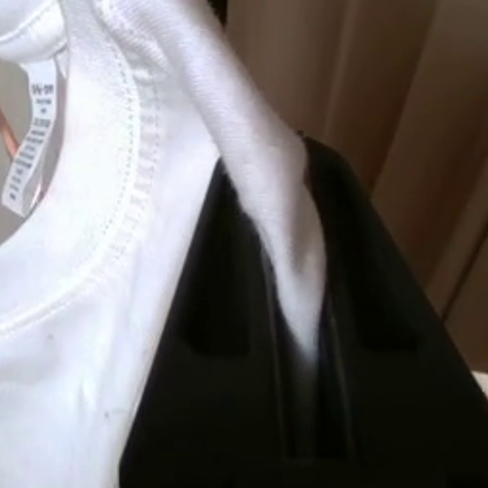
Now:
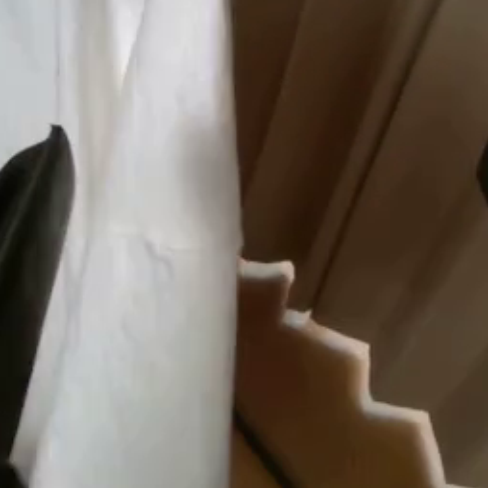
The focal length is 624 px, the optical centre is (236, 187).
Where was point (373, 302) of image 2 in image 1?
out of view
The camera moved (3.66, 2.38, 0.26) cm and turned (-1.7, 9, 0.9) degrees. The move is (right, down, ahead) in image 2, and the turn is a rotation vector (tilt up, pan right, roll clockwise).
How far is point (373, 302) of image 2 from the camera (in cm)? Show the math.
In image 1: out of view, so can't triangulate
Depth by eye ~ 126.6 cm
